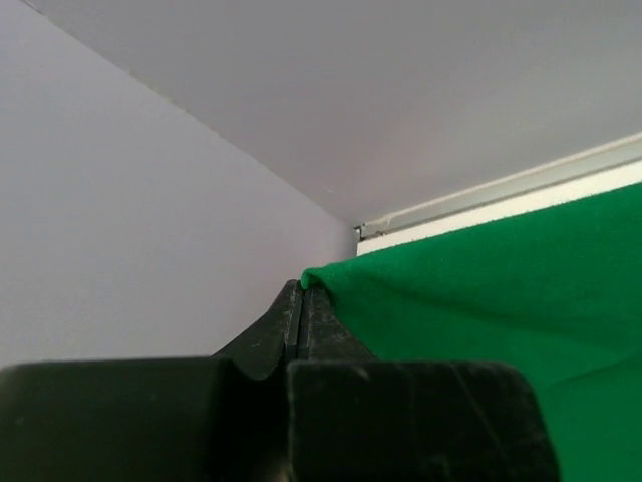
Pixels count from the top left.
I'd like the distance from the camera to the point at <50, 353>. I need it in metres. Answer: 0.346
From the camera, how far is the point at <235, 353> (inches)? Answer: 3.2
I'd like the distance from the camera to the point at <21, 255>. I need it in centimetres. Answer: 34.7
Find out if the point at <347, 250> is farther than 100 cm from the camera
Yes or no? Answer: No
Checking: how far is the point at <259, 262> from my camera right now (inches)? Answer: 21.6
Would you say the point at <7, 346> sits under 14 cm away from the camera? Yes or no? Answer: No
